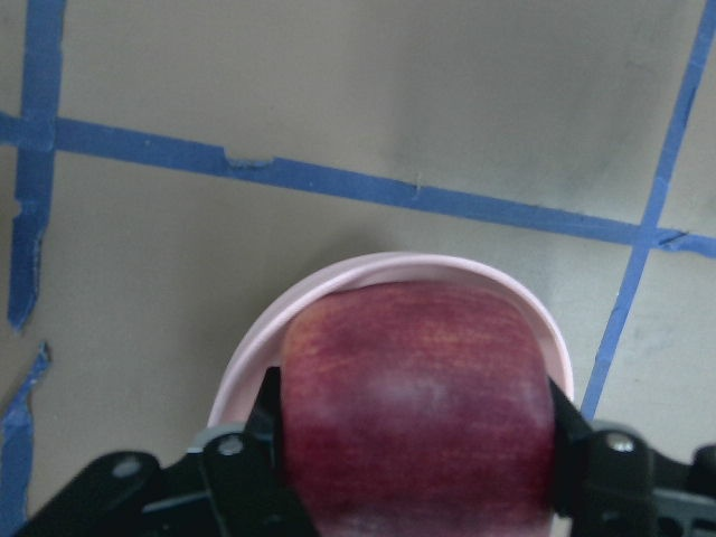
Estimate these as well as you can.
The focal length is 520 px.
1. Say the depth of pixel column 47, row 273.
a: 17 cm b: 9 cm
a: 17 cm
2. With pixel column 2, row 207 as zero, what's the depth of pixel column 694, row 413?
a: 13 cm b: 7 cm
a: 13 cm
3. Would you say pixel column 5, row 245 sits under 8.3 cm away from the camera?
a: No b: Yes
a: No
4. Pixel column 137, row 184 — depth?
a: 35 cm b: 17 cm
b: 17 cm
